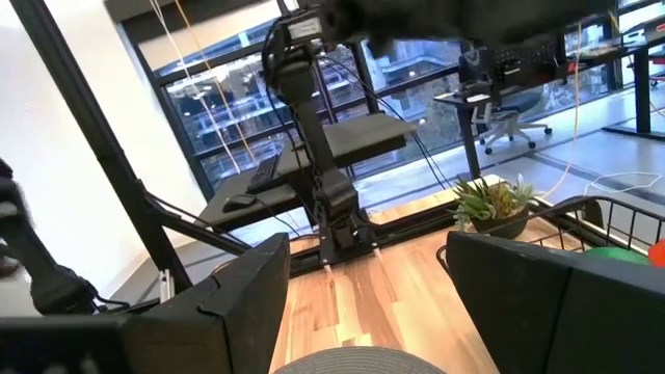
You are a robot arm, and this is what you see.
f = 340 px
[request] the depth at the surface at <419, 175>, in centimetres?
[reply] It's roughly 339.6 centimetres from the lens.
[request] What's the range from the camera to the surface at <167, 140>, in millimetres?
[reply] Roughly 3443 millimetres from the viewpoint.
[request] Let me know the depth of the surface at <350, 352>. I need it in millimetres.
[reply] 463 millimetres.
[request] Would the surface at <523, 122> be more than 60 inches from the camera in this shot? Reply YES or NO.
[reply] YES.
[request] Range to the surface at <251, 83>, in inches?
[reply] 133.9 inches from the camera.
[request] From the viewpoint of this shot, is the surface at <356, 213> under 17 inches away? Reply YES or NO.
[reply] NO.
